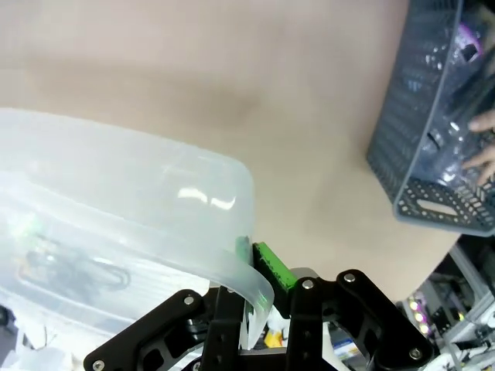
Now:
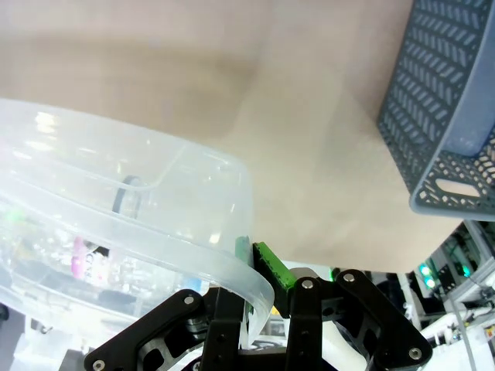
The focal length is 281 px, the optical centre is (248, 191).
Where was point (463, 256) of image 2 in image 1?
[458, 302]
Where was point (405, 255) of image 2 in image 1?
[397, 282]
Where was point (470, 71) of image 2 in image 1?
[433, 104]
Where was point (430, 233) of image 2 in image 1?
[419, 260]
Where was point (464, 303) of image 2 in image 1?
[459, 344]
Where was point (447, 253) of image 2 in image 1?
[442, 299]
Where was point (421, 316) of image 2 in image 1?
hidden
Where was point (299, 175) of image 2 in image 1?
[303, 200]
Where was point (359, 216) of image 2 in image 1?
[353, 241]
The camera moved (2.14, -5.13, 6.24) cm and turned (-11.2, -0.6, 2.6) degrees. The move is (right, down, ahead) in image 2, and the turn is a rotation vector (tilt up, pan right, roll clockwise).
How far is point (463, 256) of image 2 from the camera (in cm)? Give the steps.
Same point in image 1: (458, 302)
Lens distortion: too large to triangulate
Depth ≈ 158.3 cm
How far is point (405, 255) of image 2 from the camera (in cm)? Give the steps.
Same point in image 1: (397, 282)
Lens distortion: too large to triangulate
Depth ≈ 49.2 cm
